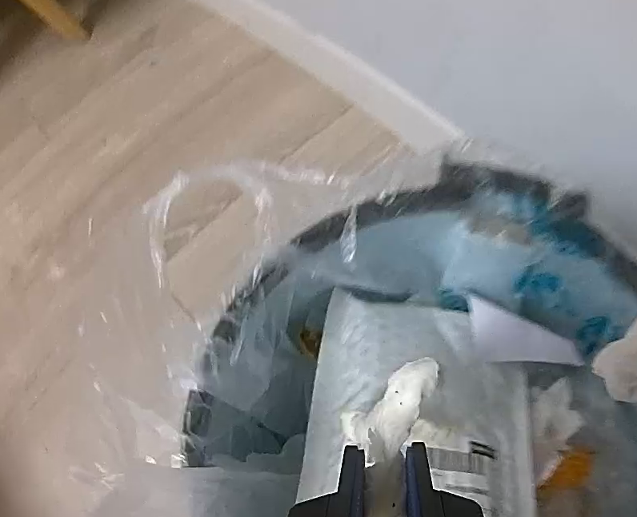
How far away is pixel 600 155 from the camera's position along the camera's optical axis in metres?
0.368

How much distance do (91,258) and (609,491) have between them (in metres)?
0.598

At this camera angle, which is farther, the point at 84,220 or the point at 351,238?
the point at 84,220

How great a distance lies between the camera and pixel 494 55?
0.393 metres

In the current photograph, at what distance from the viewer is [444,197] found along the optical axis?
0.708 ft

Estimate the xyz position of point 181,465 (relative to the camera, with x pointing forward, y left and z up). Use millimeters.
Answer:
(173, 55, -77)

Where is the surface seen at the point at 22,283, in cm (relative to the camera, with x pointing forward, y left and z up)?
(58.5, 40.5, -1.7)

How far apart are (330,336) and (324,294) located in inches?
0.78

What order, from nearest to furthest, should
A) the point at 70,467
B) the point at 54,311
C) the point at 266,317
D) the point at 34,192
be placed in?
1. the point at 266,317
2. the point at 70,467
3. the point at 54,311
4. the point at 34,192

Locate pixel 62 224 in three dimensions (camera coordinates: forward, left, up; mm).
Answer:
(612, 352, 59)

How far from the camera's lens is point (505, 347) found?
218 millimetres

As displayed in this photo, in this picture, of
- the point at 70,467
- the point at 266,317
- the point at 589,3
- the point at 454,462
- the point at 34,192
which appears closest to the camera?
the point at 454,462

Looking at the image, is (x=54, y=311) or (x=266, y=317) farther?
(x=54, y=311)

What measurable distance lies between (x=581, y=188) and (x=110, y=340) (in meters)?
0.529

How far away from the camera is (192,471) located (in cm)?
17.1

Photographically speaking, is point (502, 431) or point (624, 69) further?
point (624, 69)

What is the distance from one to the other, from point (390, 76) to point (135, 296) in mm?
390

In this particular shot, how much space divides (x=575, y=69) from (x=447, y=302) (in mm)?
240

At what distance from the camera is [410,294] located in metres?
0.232

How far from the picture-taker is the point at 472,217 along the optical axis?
0.218 metres

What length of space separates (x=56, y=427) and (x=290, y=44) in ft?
1.900

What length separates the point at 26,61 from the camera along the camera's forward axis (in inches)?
30.70

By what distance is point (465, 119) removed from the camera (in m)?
0.489
